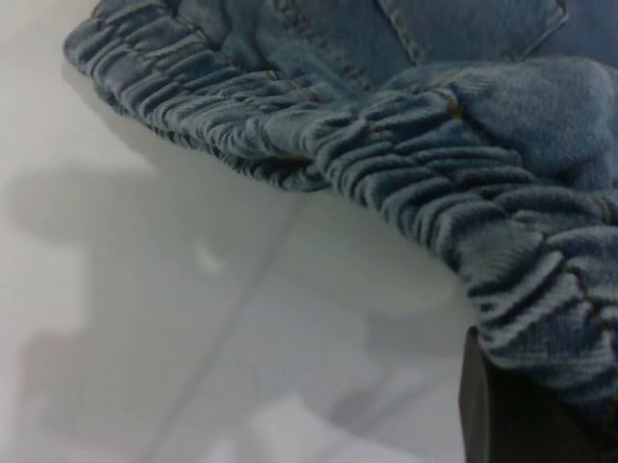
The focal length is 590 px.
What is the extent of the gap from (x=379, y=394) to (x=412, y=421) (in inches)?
0.94

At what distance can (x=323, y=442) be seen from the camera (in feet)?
0.953

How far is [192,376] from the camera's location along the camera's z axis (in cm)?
27.1

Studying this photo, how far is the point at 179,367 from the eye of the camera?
0.884 ft

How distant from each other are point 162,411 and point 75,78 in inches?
5.90

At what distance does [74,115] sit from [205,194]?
63mm

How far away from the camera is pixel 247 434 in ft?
0.917

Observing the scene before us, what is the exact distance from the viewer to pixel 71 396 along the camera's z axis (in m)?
0.256

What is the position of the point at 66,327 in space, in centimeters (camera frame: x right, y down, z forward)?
(-10.6, 3.8, 25.5)

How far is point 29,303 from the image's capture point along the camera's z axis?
9.84 inches

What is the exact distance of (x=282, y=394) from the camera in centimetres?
28.4

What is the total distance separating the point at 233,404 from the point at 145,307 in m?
0.061

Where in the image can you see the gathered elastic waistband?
(320, 145)

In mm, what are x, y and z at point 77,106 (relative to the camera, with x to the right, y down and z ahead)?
(-100, -56, 252)

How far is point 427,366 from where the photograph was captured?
0.305m
